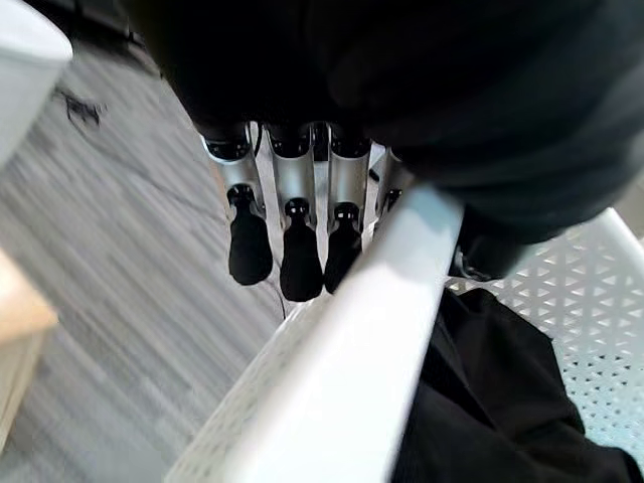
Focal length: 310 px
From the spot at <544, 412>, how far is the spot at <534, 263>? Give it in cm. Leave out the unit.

8

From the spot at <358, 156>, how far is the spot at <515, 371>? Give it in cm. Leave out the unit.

18

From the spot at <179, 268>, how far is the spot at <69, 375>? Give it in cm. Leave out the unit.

42

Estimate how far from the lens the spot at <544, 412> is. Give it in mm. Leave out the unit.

167

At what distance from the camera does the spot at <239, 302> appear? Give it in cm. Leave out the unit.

106

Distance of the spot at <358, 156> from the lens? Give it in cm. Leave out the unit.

10

